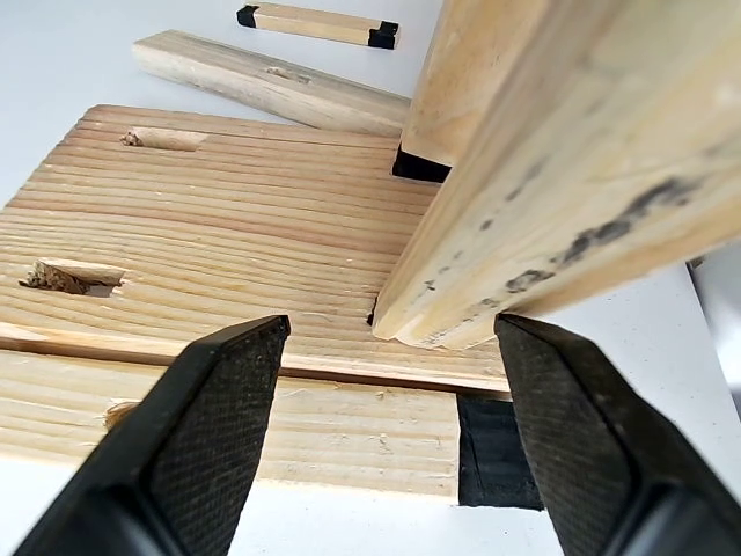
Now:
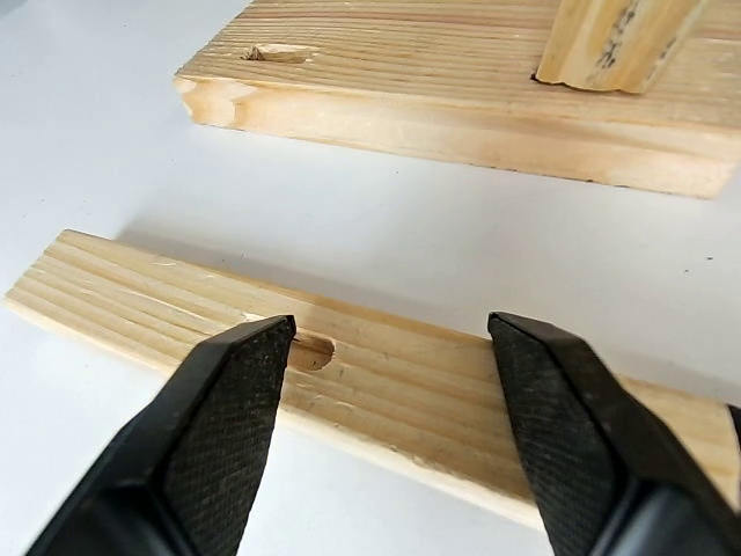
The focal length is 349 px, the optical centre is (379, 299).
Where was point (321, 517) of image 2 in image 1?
out of view
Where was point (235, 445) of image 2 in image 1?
on the gripper
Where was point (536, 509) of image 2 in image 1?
on the gripper
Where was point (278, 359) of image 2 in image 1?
on the gripper
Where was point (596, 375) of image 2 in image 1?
on the gripper
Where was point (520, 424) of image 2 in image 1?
on the gripper
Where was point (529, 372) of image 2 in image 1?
on the gripper
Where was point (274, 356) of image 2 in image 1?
on the gripper
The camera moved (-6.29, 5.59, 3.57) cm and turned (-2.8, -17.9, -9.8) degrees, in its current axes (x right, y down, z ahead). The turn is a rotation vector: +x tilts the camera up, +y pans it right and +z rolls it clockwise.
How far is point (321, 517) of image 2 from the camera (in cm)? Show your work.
Match in image 1: out of view, so can't triangulate
Estimated depth ≈ 10.8 cm
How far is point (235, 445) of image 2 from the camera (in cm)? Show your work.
Match in image 1: it moves with the camera, so can't triangulate
Estimated depth ≈ 6.8 cm
